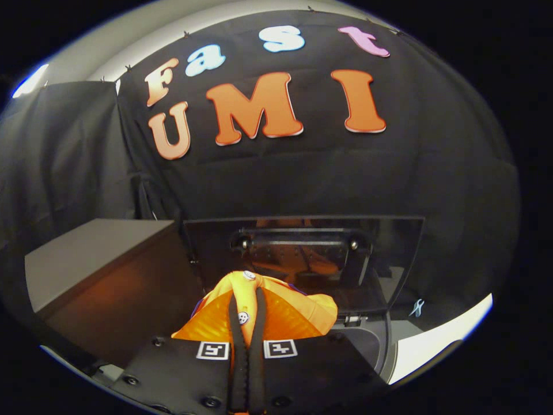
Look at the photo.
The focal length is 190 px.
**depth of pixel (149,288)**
The depth is 23.6cm.

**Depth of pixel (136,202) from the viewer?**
The depth is 100.6cm.

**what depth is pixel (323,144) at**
65.8cm.

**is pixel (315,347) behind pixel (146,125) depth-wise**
Nope.

